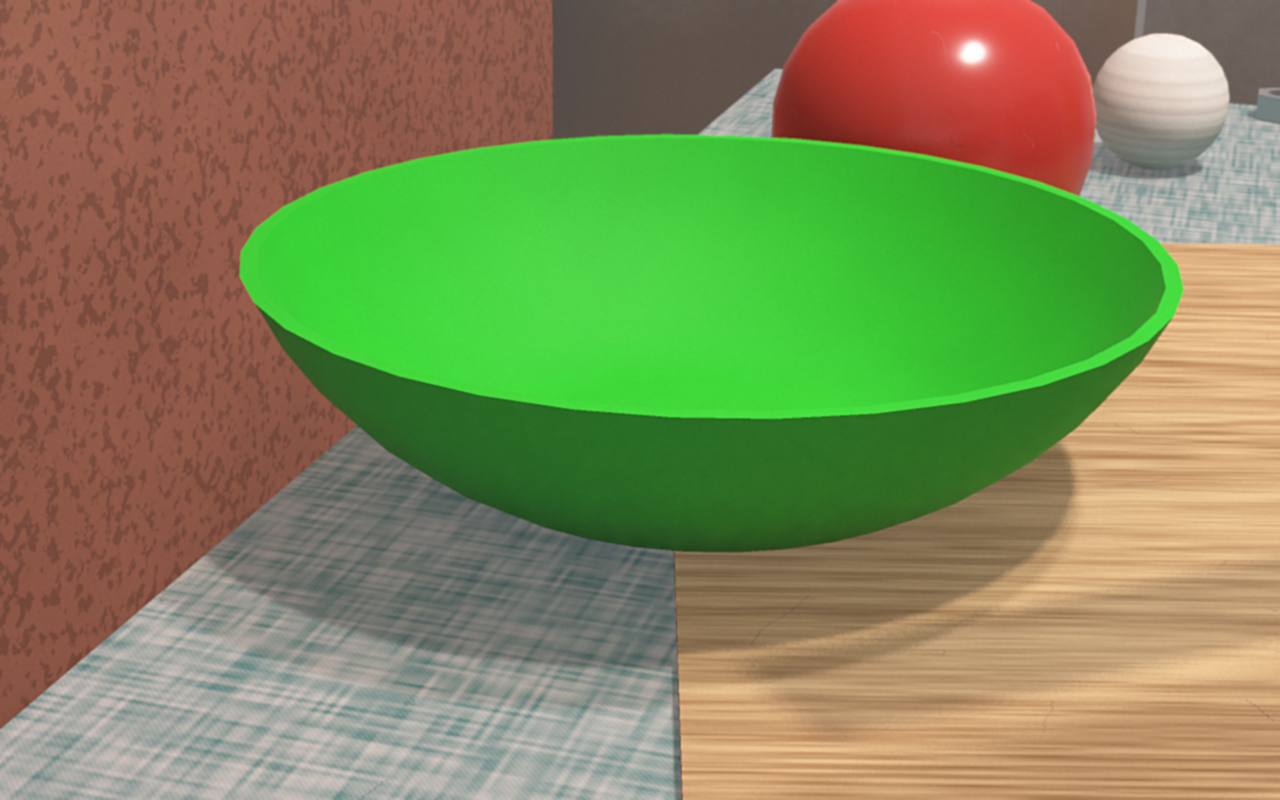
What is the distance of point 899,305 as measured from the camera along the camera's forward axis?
1.357ft

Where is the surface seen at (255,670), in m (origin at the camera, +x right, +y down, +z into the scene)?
(-0.059, 0.042, 0.306)

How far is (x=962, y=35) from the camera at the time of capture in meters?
0.445

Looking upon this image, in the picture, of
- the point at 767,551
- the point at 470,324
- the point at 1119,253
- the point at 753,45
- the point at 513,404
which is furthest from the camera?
the point at 753,45

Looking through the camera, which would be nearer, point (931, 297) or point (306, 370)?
point (306, 370)

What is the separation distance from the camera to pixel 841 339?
0.415m

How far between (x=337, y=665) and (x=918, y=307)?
159mm

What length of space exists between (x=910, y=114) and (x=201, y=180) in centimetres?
18.6

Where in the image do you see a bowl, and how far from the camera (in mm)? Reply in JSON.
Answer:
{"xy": [709, 326], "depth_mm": 422}

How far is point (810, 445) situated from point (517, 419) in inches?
1.69

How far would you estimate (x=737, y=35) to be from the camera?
198.9 cm

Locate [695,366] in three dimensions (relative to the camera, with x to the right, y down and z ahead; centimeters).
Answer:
(1.2, -0.7, 41.3)

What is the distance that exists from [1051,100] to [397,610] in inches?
8.14

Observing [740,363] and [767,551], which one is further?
[740,363]

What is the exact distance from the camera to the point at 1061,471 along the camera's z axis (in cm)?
37.6

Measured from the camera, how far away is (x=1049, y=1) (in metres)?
1.888

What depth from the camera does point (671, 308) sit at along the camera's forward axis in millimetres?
425

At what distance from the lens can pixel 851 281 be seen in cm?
42.2
